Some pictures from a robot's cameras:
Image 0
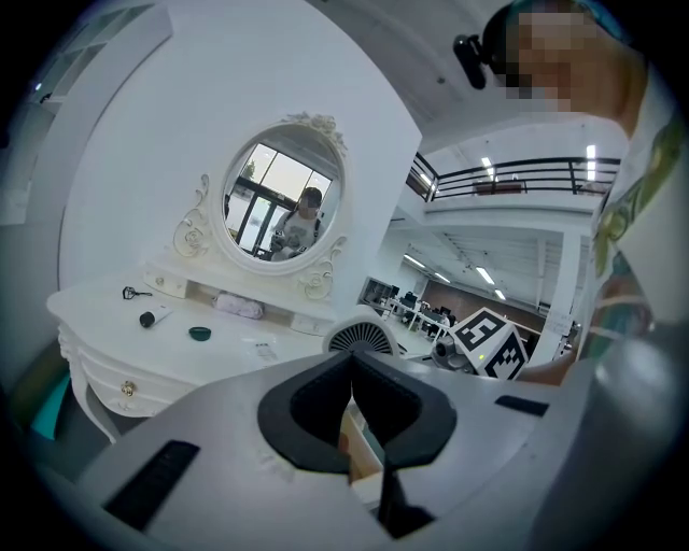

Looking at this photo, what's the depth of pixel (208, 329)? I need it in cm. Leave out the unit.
33.4
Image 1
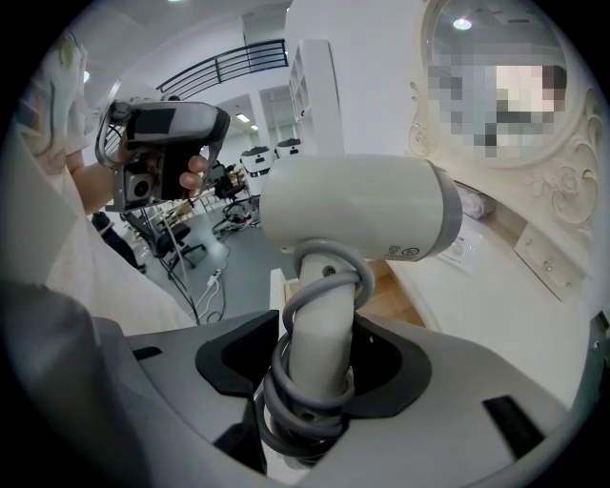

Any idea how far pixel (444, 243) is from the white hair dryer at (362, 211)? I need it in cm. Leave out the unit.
6.7
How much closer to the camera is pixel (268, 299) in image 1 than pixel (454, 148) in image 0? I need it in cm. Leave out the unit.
215.4
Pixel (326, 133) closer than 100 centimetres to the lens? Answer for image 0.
Yes.
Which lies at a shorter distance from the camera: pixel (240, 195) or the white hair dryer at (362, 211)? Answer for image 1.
white hair dryer at (362, 211)
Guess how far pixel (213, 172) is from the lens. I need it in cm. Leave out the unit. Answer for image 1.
247.2
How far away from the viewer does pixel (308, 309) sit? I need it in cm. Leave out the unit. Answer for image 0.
60.7
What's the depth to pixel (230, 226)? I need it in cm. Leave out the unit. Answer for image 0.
51.7
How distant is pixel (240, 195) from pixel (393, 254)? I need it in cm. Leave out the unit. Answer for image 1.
340.0
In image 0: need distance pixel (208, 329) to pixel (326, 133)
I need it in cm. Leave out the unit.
80.6
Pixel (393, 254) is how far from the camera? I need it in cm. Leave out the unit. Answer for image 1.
9.4
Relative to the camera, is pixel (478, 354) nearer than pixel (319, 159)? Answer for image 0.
Yes.
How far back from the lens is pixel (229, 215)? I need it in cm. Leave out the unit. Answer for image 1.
208.2
